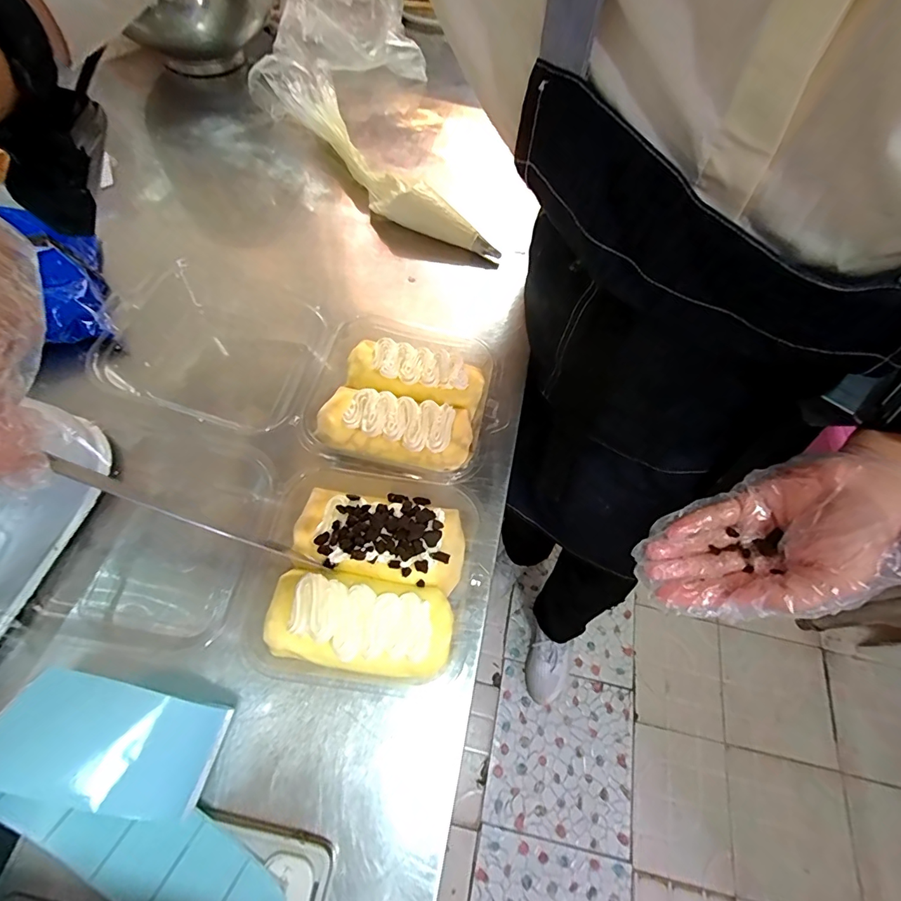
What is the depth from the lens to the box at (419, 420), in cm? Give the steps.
Opposite edges: (313, 376), (507, 424)
Actual size across the view ≈ 16.4 cm
Apparent size = √((507 - 313)² + (424 - 376)²) = 200 px
Focal length ≈ 450 px
Distance = focal length · actual size / apparent size = 450 · 16.4 / 200 = 36.9 cm
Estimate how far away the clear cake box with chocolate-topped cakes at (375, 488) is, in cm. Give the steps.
Opposite edges: (270, 507), (479, 643)
Actual size across the view ≈ 16.9 cm
Apparent size = √((479 - 270)² + (643 - 507)²) = 249 px
Distance = focal length · actual size / apparent size = 450 · 16.9 / 249 = 30.5 cm
